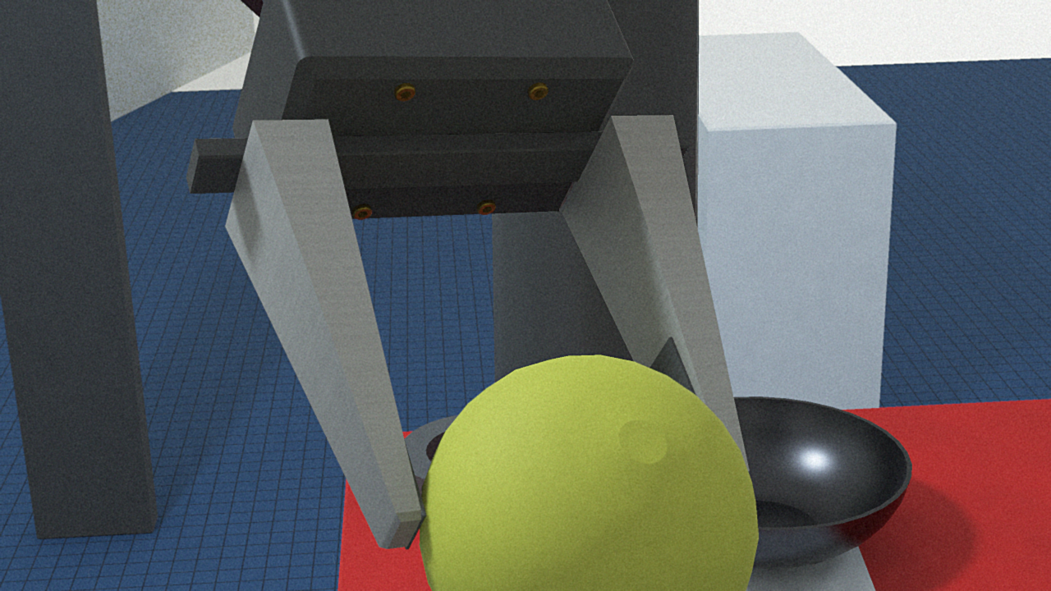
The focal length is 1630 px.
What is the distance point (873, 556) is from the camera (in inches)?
39.54

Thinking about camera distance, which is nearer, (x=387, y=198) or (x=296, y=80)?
(x=296, y=80)

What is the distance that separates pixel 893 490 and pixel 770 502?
8.7 centimetres

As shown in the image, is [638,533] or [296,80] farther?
[296,80]

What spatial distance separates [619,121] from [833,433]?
712 mm

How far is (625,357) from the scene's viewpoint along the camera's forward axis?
0.621 meters

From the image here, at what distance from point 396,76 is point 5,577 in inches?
93.06

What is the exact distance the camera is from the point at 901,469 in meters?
1.011

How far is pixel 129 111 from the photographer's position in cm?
521.8

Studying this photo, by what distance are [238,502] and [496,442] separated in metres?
2.508

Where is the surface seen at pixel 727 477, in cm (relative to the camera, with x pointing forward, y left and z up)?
(32.4, -4.0, -3.6)

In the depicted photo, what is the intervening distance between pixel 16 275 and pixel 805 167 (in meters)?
1.249

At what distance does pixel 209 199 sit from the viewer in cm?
433.9

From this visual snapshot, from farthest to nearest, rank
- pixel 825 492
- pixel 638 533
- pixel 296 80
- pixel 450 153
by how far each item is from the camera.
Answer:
pixel 825 492
pixel 450 153
pixel 296 80
pixel 638 533

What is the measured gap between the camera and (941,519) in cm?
104.6

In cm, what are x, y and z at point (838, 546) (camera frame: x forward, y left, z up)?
(94.8, -18.2, -14.6)

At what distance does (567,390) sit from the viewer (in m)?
0.324

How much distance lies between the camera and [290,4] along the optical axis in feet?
1.225

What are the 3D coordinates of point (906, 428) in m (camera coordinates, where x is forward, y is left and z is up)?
(1.170, -0.273, -0.095)

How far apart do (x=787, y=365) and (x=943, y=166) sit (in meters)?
1.912

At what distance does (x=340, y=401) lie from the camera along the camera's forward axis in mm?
343

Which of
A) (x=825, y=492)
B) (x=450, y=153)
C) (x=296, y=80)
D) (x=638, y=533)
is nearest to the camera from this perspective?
(x=638, y=533)
